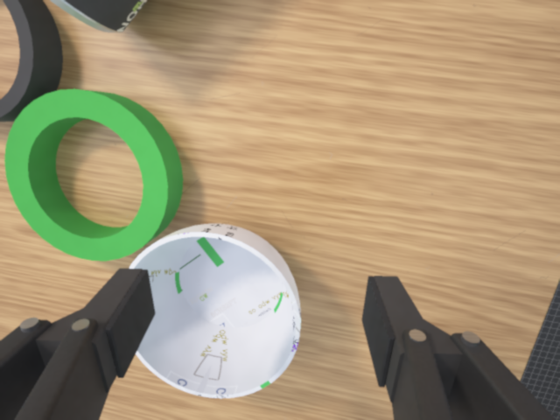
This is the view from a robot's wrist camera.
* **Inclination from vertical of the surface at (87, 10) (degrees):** 29°
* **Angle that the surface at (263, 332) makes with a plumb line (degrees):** 26°
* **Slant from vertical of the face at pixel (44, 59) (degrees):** 0°
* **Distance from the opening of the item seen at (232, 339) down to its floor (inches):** 1.9 in
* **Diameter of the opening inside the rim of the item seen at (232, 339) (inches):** 4.0 in
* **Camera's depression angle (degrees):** 73°
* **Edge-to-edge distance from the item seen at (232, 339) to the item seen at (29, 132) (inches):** 0.3 in
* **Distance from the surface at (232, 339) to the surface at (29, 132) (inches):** 7.3 in
